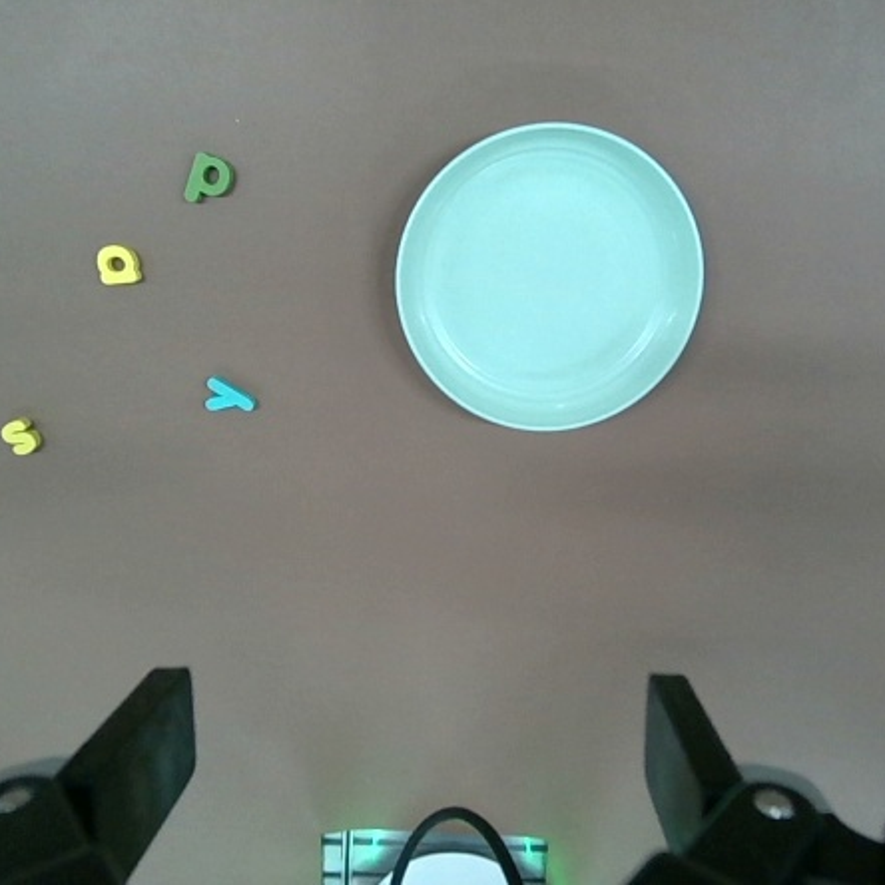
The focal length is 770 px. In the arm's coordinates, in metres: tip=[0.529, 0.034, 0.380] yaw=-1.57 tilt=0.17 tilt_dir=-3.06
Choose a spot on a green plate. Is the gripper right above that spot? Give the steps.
Green plate: at (551, 274)
Where the gripper would land: (447, 341)
Gap right in the picture ≈ 0.070 m
Gap up in the picture ≈ 0.044 m
Picture right, in the arm's axes = (cos(yaw), sin(yaw)) = (cos(-1.57), sin(-1.57)) = (0.001, -1.000)
Picture up, in the arm's axes = (-sin(yaw), cos(yaw)) = (1.000, 0.001)
Move = gap right × picture right + gap up × picture up = 0.070 × (0.001, -1.000) + 0.044 × (1.000, 0.001) = (0.044, -0.070) m
Target = tip + move = (0.529, 0.034) + (0.044, -0.070) = (0.573, -0.036) m
Distance to move = √(0.044² + (-0.070)²) = 0.083 m
Lined up (within 0.02 m)? 0.083 ≥ 0.02, so no
